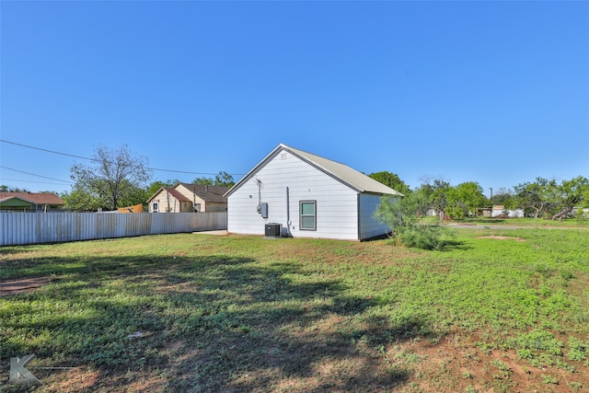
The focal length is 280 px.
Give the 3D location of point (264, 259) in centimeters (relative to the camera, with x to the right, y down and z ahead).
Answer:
(-92, 192, 845)

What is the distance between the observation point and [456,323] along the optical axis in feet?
12.3

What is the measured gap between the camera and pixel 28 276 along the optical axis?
20.7ft

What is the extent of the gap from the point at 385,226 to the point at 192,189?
20.5 meters

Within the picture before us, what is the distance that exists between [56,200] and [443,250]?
53687mm

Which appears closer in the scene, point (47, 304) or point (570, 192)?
point (47, 304)

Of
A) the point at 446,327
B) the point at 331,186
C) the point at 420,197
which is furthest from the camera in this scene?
the point at 331,186

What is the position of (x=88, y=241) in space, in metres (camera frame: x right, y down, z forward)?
(-9.71, 2.13, 13.02)

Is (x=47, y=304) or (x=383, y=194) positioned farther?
(x=383, y=194)

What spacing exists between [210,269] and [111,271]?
2392 mm

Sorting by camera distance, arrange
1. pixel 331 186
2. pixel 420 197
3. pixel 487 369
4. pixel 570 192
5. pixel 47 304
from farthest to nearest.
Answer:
1. pixel 570 192
2. pixel 331 186
3. pixel 420 197
4. pixel 47 304
5. pixel 487 369

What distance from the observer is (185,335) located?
3459mm

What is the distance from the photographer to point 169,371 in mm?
2713

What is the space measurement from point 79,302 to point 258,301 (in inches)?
116

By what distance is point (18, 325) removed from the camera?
12.1ft

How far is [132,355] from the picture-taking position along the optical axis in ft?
9.80

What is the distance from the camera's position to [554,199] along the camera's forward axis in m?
26.8

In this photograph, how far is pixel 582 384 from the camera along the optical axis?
2.54m

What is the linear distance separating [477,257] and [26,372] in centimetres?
955

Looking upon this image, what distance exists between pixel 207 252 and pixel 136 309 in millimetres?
5343

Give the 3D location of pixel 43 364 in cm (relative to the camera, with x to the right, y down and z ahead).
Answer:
(-258, 173, 284)

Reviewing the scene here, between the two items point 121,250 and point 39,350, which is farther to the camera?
point 121,250

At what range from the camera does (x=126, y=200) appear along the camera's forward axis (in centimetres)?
3034
